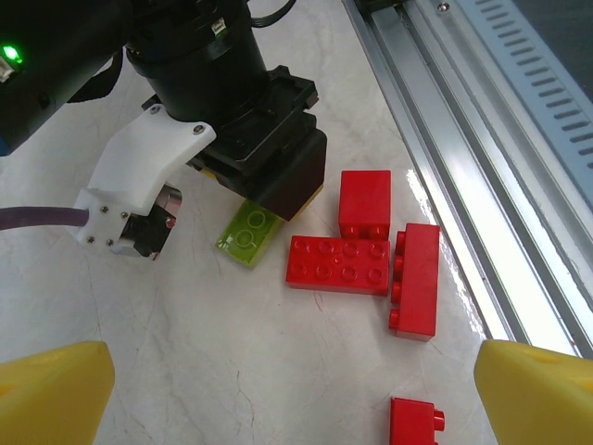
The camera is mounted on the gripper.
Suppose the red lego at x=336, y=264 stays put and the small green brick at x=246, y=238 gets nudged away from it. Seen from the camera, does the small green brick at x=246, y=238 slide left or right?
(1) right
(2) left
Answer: (2) left
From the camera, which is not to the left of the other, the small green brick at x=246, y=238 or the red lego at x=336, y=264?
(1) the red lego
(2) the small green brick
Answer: (1) the red lego
